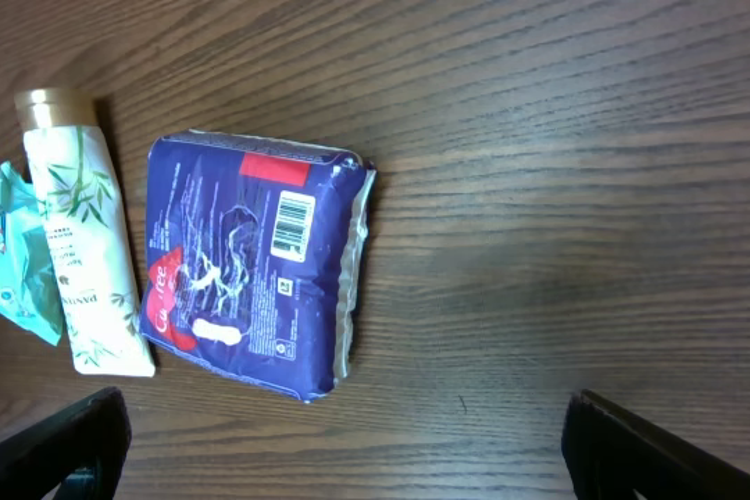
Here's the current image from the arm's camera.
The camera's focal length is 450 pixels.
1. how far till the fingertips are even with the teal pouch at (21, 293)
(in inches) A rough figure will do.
approx. 9 in
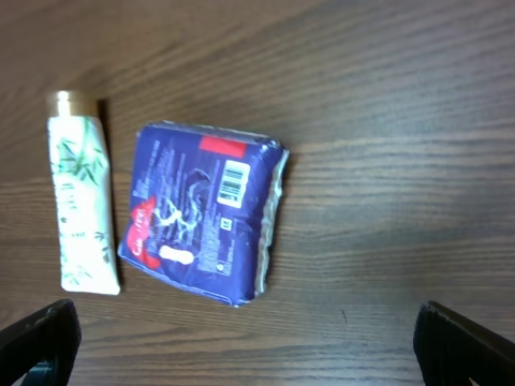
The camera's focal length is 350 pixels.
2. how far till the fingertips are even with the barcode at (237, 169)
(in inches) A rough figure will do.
approx. 7 in
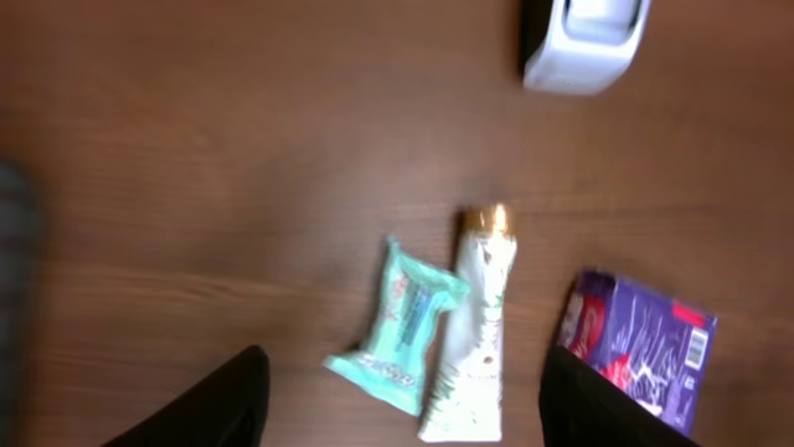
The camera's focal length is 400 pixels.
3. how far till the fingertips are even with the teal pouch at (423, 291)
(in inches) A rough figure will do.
approx. 9 in
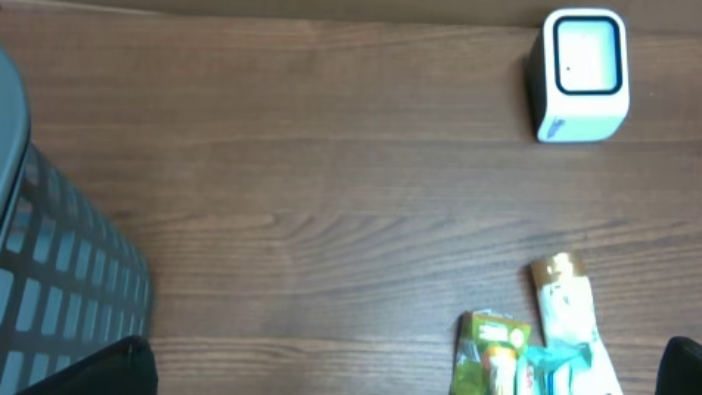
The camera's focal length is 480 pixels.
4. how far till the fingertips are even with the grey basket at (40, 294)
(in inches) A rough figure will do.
approx. 6 in
